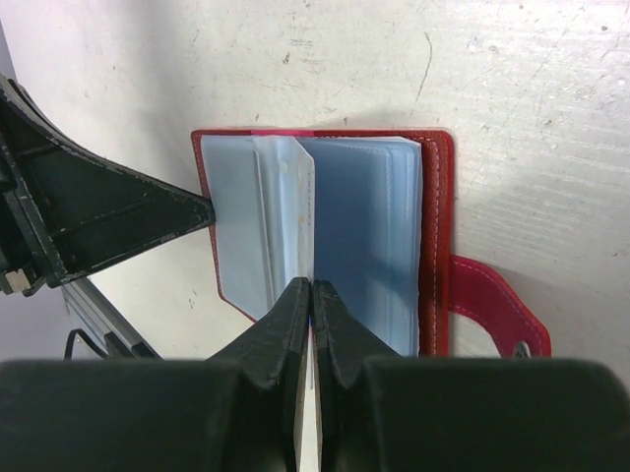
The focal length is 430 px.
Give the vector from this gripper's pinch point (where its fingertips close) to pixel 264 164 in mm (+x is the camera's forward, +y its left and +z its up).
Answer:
(42, 21, 50)

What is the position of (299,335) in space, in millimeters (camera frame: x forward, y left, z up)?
(94, 3, -22)

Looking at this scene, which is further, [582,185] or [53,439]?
[582,185]

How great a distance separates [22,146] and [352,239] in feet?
0.51

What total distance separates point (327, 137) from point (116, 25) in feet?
0.64

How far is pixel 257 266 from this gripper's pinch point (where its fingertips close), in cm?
7.5

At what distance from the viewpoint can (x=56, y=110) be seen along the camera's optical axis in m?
0.42

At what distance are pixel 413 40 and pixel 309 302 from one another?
0.09m

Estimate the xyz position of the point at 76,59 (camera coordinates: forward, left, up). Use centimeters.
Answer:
(34.2, 19.2, 14.2)

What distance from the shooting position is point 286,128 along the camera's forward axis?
0.609 feet

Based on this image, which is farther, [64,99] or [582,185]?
[64,99]

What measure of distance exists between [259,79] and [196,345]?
0.23 m

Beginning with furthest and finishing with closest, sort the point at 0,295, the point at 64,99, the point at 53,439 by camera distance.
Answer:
the point at 0,295 → the point at 64,99 → the point at 53,439

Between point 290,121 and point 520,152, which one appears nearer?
point 520,152

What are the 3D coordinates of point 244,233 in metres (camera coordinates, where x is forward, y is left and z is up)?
(0.221, 0.036, 0.001)

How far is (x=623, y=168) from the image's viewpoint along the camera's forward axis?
0.10 meters

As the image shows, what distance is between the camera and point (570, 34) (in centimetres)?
10.2

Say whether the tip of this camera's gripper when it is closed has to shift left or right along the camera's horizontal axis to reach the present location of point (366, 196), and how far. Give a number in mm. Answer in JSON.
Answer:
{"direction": "right", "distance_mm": 20}

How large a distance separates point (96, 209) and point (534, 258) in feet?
0.64

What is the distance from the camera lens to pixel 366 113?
0.15 metres

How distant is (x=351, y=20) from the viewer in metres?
0.14

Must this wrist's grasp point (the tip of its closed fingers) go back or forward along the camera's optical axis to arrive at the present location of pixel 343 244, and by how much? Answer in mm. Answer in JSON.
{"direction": "forward", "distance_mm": 21}

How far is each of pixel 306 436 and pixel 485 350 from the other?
0.08 meters

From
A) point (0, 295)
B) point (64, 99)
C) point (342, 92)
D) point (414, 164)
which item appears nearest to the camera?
point (414, 164)

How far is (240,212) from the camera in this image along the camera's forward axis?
0.720 feet

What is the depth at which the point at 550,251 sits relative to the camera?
4.76 inches

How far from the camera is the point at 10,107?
0.19m
